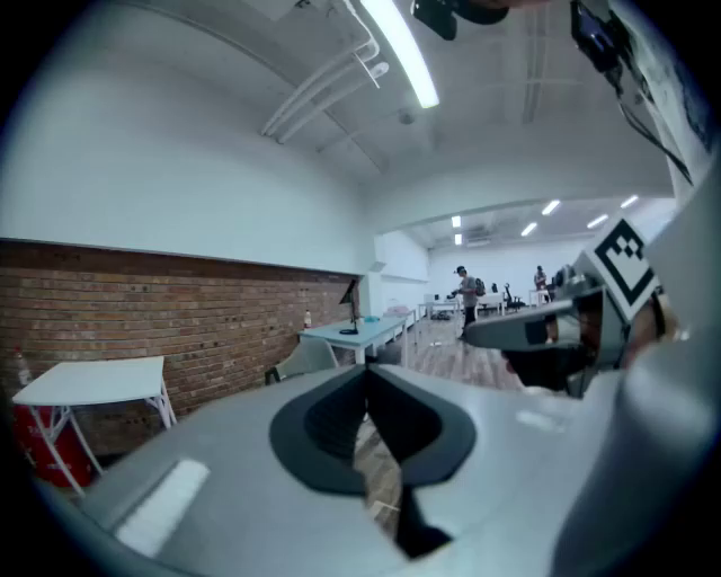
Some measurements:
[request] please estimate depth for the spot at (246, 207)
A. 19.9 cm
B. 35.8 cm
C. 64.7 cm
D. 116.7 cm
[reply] D
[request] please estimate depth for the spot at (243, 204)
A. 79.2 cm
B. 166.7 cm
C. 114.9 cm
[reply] C
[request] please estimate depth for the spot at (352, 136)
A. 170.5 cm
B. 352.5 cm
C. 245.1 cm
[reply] A
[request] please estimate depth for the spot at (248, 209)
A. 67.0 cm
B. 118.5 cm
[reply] B
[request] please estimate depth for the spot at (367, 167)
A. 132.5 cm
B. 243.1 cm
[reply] B
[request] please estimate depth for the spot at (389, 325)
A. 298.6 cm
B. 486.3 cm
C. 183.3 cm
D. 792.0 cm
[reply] C
